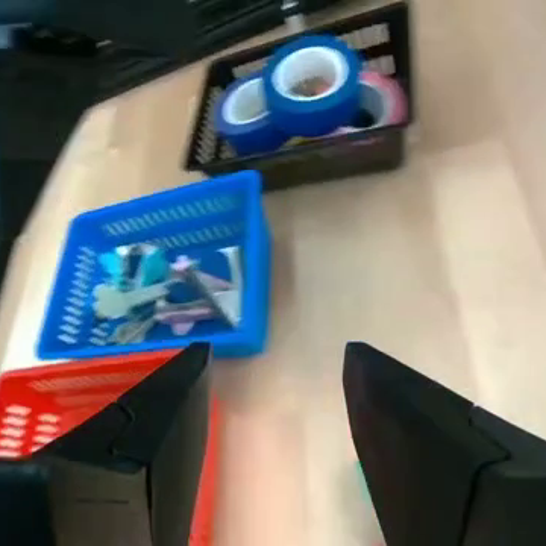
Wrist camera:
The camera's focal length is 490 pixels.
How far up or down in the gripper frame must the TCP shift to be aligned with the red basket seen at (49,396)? down by 136 mm
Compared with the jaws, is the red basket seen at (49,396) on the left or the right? left
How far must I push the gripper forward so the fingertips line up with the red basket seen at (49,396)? 191 mm
